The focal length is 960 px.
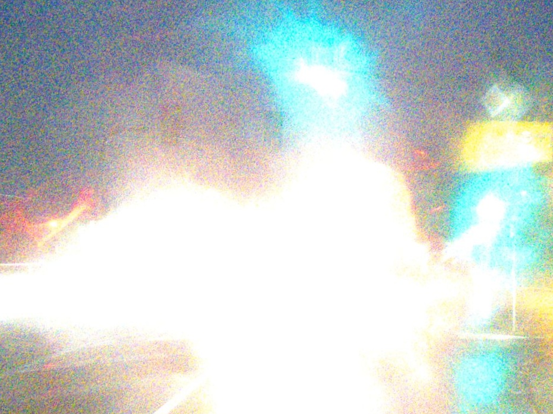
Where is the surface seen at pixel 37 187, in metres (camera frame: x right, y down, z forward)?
(-11.20, -0.86, 46.74)

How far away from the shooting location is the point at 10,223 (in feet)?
152

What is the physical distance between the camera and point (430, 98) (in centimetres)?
2288

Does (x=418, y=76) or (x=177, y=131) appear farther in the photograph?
(x=177, y=131)

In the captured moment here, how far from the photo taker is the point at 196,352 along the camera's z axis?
1529 cm

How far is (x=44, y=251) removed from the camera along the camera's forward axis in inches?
1835

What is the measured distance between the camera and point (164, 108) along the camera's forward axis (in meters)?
34.9

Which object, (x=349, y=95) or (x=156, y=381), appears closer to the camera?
(x=156, y=381)

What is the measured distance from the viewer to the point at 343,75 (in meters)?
23.1

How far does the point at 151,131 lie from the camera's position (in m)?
34.5

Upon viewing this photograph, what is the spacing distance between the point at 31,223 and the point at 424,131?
28047mm

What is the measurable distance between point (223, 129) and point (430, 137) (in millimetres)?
12807

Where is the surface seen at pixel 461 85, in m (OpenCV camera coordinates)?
(4.42, -2.77, 22.71)

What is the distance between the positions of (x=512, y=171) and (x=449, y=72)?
8.90ft

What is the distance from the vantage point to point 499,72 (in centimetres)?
2261

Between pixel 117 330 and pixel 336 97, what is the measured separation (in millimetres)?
7787

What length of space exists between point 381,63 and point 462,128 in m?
2.43

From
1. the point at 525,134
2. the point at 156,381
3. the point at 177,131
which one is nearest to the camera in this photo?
the point at 156,381

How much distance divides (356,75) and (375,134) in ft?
4.67

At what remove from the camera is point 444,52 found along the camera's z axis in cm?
2261

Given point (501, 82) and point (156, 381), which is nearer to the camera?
point (156, 381)

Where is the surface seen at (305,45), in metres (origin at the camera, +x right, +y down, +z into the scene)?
(0.70, -3.62, 22.76)

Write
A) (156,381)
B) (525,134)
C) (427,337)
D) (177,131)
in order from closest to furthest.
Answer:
(156,381), (427,337), (525,134), (177,131)
